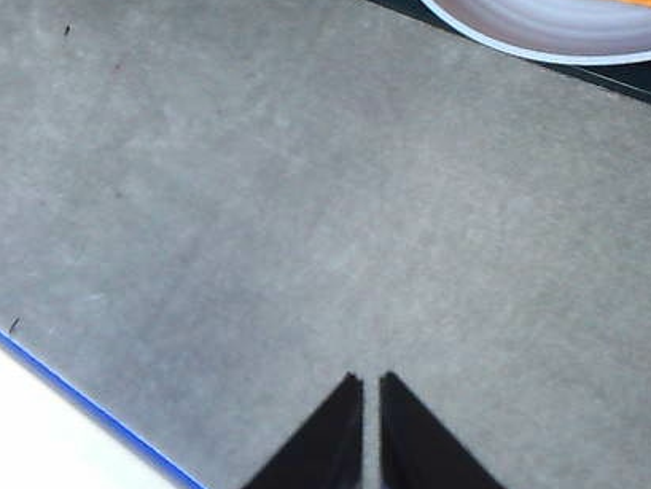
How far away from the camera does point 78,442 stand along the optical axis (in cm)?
34.4

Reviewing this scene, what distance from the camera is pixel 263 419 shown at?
31.1 cm

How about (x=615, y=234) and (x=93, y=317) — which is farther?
(x=93, y=317)

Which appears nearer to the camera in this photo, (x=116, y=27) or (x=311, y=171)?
(x=311, y=171)

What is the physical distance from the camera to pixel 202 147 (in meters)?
0.350

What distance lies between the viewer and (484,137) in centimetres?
29.4

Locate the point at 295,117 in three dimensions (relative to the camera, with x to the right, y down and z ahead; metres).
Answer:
(-0.014, -0.059, 0.332)

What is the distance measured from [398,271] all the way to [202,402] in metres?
0.106

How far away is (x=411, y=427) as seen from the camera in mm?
98

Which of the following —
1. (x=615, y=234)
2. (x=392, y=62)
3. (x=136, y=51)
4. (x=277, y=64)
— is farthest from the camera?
(x=136, y=51)

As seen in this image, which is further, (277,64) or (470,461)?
(277,64)

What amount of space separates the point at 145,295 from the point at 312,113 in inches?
4.60

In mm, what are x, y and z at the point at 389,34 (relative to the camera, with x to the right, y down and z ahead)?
(29, -95, 321)

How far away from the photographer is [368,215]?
30.9 cm

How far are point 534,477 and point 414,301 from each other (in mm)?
80

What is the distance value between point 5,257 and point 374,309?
207mm

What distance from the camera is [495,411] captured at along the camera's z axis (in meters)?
0.273

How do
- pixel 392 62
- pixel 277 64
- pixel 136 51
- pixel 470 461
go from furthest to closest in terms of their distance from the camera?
pixel 136 51, pixel 277 64, pixel 392 62, pixel 470 461

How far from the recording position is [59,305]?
1.202 ft

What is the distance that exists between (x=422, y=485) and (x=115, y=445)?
282 mm

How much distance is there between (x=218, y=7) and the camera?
1.187 feet

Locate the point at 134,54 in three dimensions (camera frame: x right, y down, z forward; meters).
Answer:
(-0.099, -0.099, 0.378)

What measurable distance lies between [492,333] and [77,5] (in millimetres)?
288
